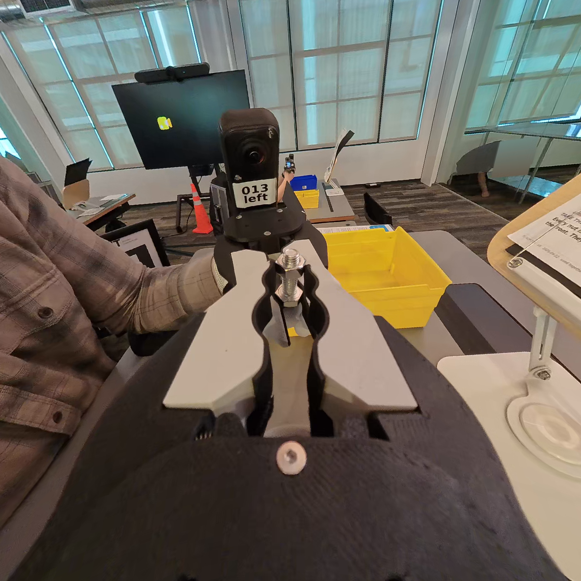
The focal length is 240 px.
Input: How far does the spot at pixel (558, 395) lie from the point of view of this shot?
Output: About 30.8 cm
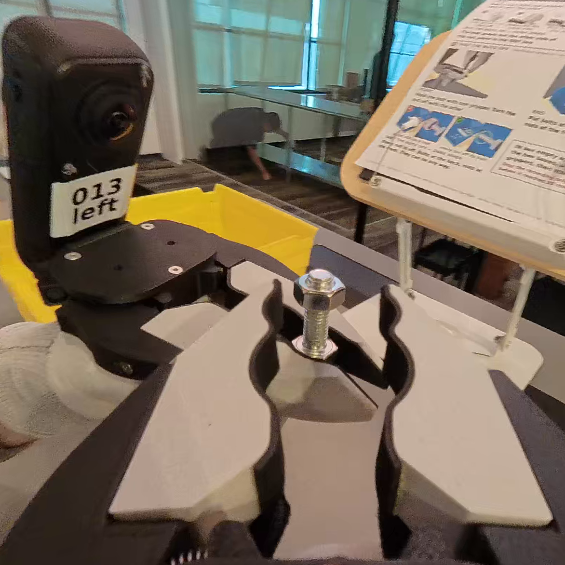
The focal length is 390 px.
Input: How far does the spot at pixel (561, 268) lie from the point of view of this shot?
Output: About 29.2 cm
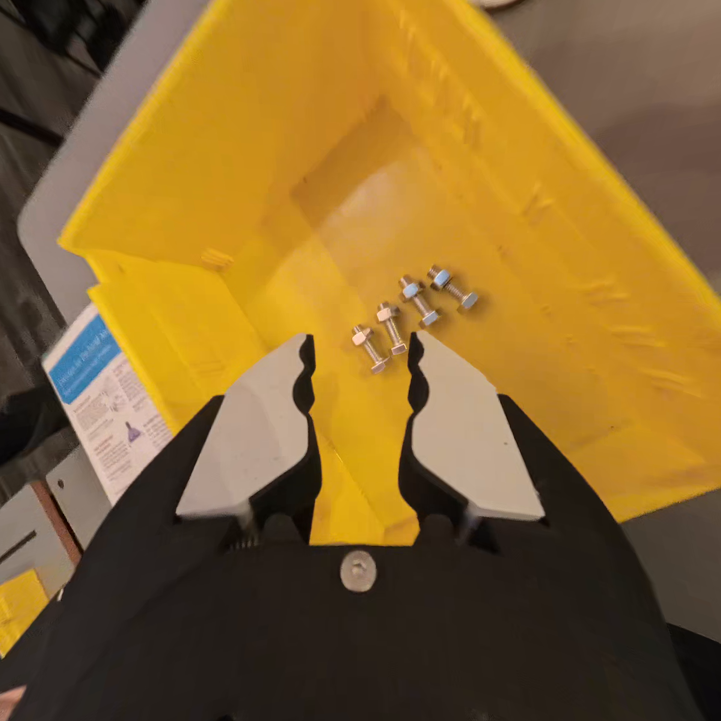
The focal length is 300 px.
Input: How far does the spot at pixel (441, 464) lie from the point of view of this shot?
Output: About 7.0 cm
